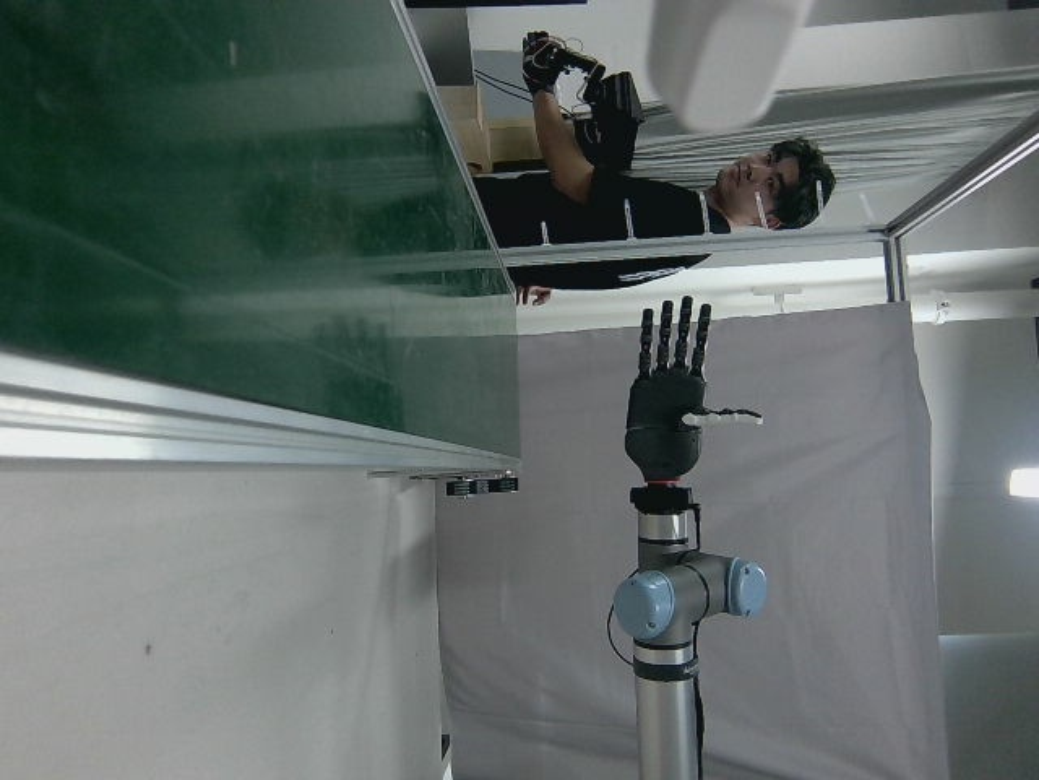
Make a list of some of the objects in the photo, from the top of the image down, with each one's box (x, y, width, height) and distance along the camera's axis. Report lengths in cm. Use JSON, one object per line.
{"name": "aluminum frame", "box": [502, 110, 537, 192], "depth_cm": 102.9}
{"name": "white curtain", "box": [437, 304, 511, 476], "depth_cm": 137.6}

